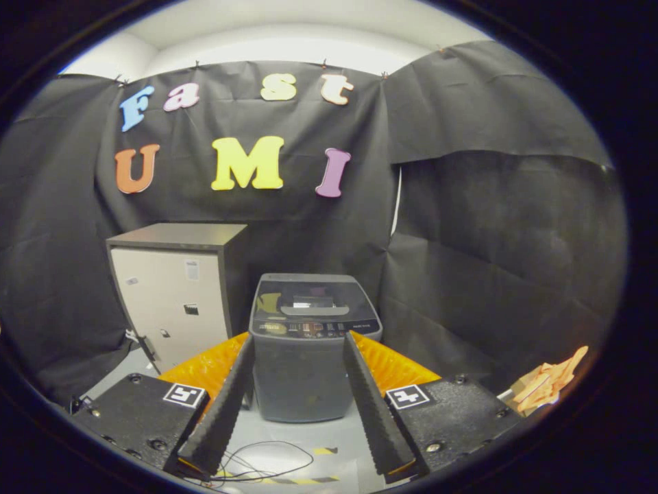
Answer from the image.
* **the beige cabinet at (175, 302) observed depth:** 32 cm
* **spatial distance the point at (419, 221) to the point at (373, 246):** 25 cm
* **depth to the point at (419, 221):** 77 cm
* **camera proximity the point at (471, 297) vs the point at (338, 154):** the point at (471, 297)
